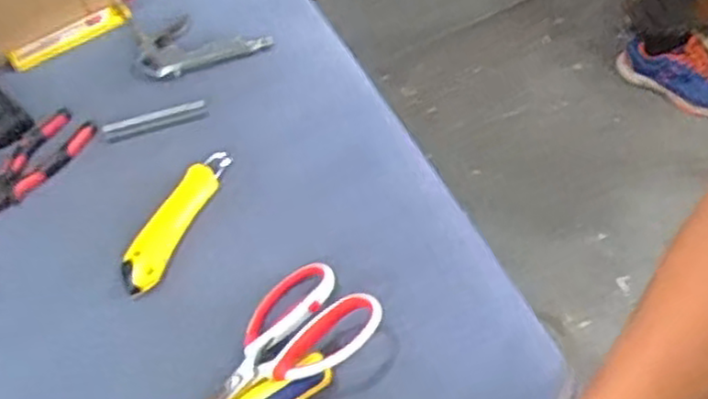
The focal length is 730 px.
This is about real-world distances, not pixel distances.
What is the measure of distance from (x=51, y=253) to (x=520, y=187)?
1089 mm

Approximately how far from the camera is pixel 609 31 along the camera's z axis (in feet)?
5.79

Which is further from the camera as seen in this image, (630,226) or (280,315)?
(630,226)

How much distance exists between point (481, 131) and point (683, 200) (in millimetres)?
449

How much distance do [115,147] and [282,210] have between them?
0.608ft

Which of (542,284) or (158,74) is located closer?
(158,74)

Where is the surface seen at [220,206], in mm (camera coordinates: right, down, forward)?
(-121, 7, 667)

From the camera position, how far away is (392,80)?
5.885 feet

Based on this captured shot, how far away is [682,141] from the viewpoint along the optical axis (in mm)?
1574

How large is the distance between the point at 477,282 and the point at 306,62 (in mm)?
311

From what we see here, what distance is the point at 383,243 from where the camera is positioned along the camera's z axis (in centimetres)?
63.8

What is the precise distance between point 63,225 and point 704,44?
1.34 meters

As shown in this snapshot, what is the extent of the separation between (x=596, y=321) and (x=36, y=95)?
3.390 feet

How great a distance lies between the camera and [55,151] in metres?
0.72

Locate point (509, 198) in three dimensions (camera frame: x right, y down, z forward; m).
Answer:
(0.325, -0.002, 1.528)

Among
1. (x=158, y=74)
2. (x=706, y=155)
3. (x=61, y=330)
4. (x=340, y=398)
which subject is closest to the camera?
(x=340, y=398)

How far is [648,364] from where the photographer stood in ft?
1.15

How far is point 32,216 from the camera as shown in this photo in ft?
2.22

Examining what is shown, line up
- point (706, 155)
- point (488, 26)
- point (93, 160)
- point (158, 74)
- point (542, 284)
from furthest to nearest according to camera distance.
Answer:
point (488, 26), point (706, 155), point (542, 284), point (158, 74), point (93, 160)

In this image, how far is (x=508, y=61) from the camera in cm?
176.2

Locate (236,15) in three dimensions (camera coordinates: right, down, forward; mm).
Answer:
(-124, -195, 783)

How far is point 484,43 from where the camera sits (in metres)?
1.82

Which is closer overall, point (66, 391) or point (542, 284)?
point (66, 391)
